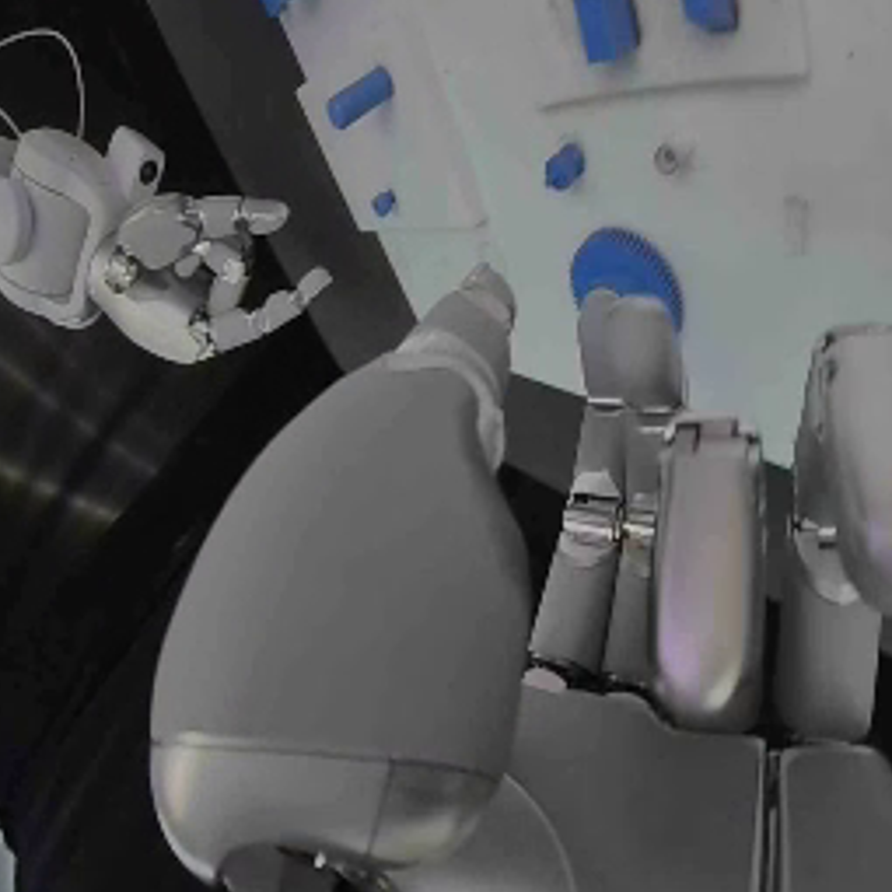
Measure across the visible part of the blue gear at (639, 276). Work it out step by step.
True size ≈ 4.9 cm
Opposite edges: (576, 259), (681, 288)
Size in pixels = sqrt((681 - 576)^2 + (288 - 259)^2) = 109 px
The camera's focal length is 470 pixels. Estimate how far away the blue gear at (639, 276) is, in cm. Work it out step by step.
Depth = focal length * true size / size in pixels = 470 * 4.9 / 109 = 21.1 cm
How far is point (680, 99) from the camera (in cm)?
15.0
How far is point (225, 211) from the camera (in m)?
0.279
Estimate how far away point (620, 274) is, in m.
0.203
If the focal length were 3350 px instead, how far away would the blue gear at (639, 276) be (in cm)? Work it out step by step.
Depth = focal length * true size / size in pixels = 3350 * 4.9 / 109 = 150.6 cm
